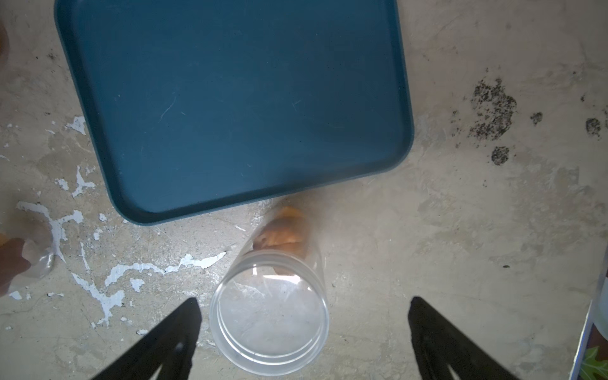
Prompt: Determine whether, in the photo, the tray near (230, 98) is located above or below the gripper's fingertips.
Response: The tray near (230, 98) appears above the gripper's fingertips in the photo.

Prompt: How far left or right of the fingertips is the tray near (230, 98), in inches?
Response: 2.9 in to the left or so.

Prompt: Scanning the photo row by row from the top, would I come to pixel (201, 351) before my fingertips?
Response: No.

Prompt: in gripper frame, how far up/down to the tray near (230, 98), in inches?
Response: You'd move 2.7 in up.

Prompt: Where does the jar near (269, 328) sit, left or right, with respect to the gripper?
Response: Left!

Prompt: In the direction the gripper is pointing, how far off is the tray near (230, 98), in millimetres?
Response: 163 mm.

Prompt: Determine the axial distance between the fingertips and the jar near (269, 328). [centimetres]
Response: 1.0 cm more.

